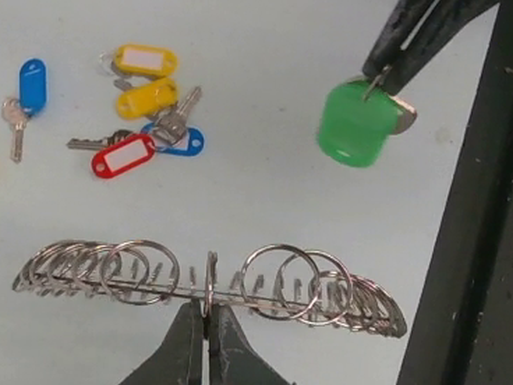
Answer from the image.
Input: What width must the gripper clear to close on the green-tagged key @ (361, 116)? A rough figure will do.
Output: Close to 2 centimetres.
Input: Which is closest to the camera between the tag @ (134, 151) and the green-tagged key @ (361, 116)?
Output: The green-tagged key is closest.
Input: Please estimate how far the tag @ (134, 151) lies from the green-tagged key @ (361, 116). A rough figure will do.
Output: About 26 centimetres, straight-line.
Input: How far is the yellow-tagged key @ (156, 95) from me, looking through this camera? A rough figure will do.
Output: That's 41 centimetres.
